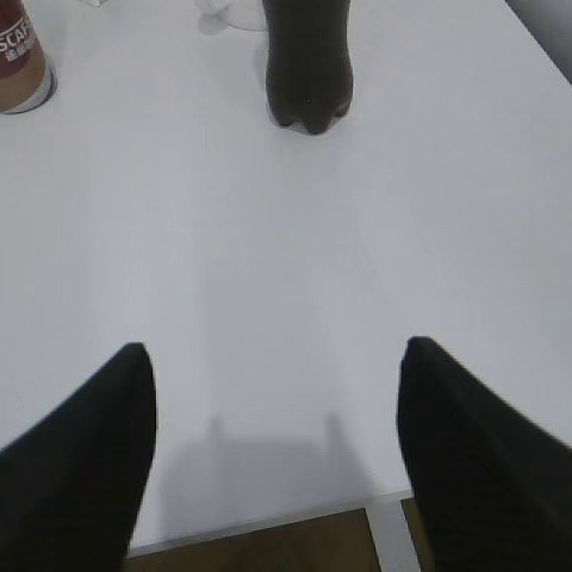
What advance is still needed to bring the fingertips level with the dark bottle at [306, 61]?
approx. 27.2 cm
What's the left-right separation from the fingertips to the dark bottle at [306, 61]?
right by 2.2 cm
